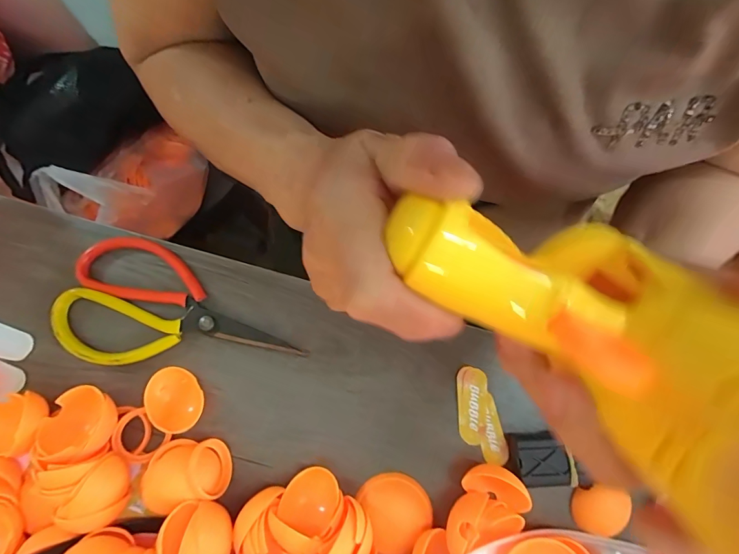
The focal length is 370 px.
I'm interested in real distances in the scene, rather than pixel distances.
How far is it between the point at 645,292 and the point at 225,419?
0.257m

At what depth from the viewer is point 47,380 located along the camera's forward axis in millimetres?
264

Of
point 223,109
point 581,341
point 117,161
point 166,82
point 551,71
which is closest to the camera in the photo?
point 581,341

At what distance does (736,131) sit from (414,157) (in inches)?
6.94

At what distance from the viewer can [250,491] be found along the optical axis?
243 mm

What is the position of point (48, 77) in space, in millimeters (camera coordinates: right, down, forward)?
(-423, -262, 486)

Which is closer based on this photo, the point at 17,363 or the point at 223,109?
the point at 223,109

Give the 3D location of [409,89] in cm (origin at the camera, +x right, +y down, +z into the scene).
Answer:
(1.9, -8.9, 17.5)

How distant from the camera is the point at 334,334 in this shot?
0.274 meters

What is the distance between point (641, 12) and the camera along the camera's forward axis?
0.145 metres

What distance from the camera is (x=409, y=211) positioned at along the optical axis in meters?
0.117

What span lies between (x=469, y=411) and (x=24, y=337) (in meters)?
0.326

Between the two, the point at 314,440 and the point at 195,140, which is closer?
the point at 195,140

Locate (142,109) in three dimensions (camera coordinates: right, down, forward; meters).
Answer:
(-0.320, -0.236, 0.519)

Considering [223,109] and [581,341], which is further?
[223,109]

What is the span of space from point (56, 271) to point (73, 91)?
34.2 cm

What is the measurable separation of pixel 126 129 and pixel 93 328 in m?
0.362

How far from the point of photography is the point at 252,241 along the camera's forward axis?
38.93 inches

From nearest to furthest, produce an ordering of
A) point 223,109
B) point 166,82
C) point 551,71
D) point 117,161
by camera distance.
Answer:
point 551,71 → point 223,109 → point 166,82 → point 117,161

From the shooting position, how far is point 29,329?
0.873 ft

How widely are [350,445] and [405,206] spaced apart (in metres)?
0.198

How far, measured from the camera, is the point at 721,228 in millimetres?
224

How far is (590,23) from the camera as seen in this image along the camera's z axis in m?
0.151
